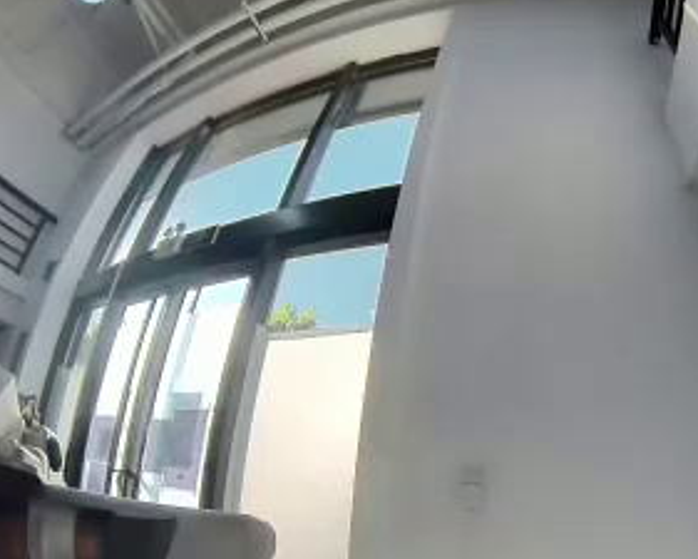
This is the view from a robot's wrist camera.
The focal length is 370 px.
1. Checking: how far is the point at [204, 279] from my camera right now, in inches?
I'd estimate 100.8 inches.
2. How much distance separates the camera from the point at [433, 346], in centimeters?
Roughly 118.5 centimeters.
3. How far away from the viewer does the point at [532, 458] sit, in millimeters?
Roughly 846 millimeters from the viewpoint.
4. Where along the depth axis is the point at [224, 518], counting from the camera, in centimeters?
Around 15.6 centimeters.
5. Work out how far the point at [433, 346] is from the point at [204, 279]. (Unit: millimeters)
Best guess: 1821 millimeters.
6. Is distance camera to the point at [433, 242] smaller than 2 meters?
Yep.
